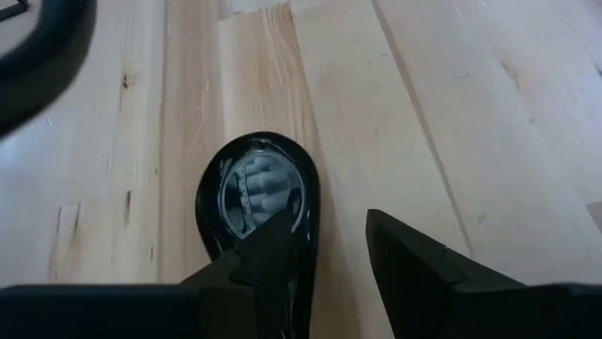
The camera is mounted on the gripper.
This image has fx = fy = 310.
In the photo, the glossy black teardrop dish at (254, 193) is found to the left of the gripper.
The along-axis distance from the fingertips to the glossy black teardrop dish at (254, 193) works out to 0.012 m.
